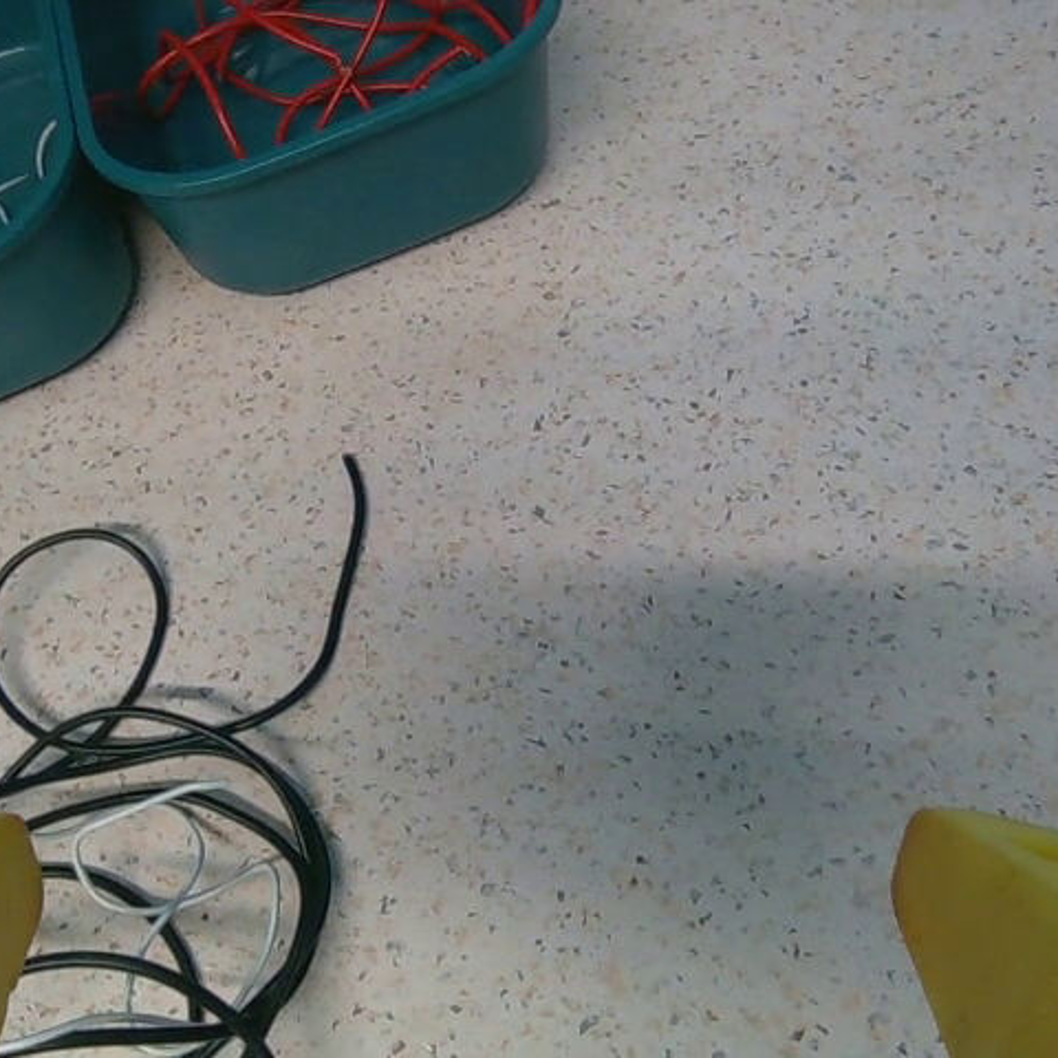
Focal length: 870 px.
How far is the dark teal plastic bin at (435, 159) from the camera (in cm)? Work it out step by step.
True size ≈ 15.2 cm
Edges: (82, 146), (545, 146)
Size in the image = 545 - 82 = 463 px
Depth = focal length * true size / size in the image = 870 * 15.2 / 463 = 28.6 cm
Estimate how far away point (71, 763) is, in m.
0.24
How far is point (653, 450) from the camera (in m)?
0.26
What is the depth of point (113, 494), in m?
0.29
